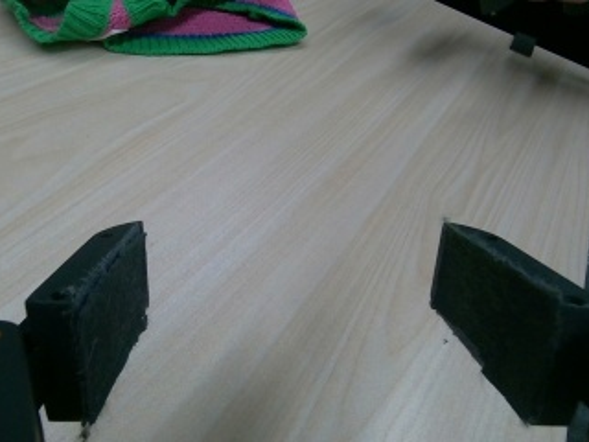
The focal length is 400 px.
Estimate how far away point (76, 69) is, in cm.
23.3
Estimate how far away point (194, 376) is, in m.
0.14
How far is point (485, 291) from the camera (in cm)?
8.2
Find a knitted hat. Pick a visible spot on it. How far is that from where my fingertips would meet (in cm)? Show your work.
Where the fingertips would meet: at (290, 247), depth ≈ 11.4 cm
Knitted hat: at (168, 23), depth ≈ 27.8 cm
Forward = object depth - fingertip depth = 27.8 - 11.4 = 16.4 cm
Right of the fingertips ≈ -7.1 cm
Down from the fingertips ≈ -14.6 cm
Straight-line distance = √(forward² + right² + down²) = √(16.4² + (-7.1)² + (-14.6)²) = 23.1 cm
